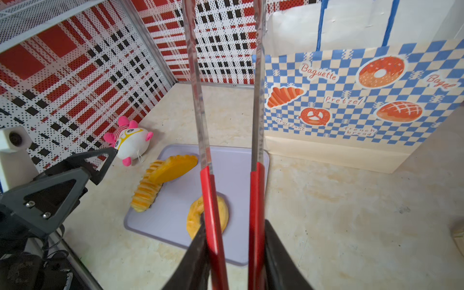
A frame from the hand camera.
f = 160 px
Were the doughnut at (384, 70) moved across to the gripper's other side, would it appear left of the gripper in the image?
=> yes
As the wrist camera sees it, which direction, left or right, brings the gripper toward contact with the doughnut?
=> right
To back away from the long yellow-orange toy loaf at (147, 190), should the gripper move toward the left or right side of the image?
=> right
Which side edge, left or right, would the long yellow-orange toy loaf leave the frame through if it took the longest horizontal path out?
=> right
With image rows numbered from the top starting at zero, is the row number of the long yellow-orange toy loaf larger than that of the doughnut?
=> yes
